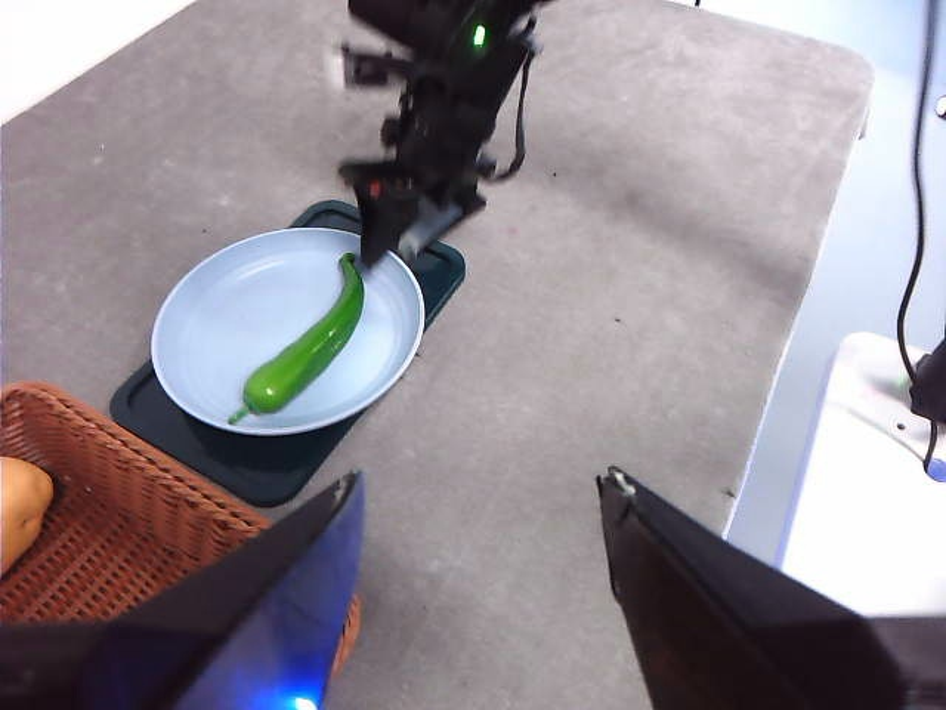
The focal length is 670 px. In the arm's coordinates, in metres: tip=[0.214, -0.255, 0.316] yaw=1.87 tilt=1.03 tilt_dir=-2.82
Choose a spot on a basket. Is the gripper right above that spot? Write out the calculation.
Basket: pixel (104, 511)
Going straight down, the gripper lands: below the image
Offset right in the image ≈ -0.256 m
Offset up in the image ≈ 0.134 m
Image right, in the arm's axes = (cos(yaw), sin(yaw)) = (cos(1.87), sin(1.87)) = (-0.295, 0.956)
Image up, in the arm's axes = (-sin(yaw), cos(yaw)) = (-0.956, -0.295)
Move = offset right * image right + offset up * image up = -0.256 * (-0.295, 0.956) + 0.134 * (-0.956, -0.295) = (-0.053, -0.284) m
New position = tip + move = (0.214, -0.255) + (-0.053, -0.284) = (0.161, -0.539) m
Length of the move = sqrt((-0.053)^2 + (-0.284)^2) = 0.289 m
Lined up (within 0.02 m)? 0.289 >= 0.02, so no
